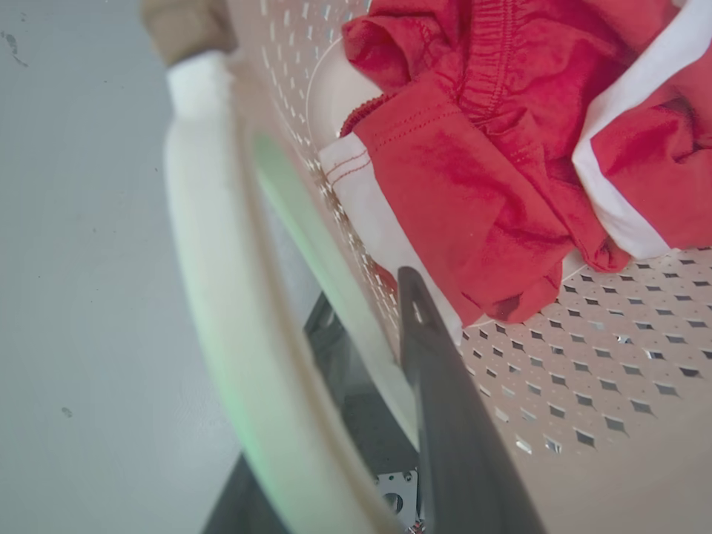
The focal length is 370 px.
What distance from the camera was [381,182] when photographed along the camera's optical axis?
20.9 cm

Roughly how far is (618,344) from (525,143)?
11.5 centimetres

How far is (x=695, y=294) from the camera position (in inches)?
6.83

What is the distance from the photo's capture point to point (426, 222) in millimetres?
208

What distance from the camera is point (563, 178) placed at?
0.658 ft

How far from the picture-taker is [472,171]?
19.6 cm

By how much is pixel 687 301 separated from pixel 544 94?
132 millimetres

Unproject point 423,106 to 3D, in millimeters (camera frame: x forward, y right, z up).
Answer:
(190, 36, 87)

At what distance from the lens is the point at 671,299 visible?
0.179 m

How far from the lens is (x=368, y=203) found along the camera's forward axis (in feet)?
0.697

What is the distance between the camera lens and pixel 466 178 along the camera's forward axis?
0.198 meters

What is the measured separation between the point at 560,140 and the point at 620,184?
1.60 inches

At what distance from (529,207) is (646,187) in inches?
2.44

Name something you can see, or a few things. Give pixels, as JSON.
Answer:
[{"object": "white handle", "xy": [222, 282]}]

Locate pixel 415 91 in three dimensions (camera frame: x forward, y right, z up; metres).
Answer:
(0.190, 0.032, 0.094)
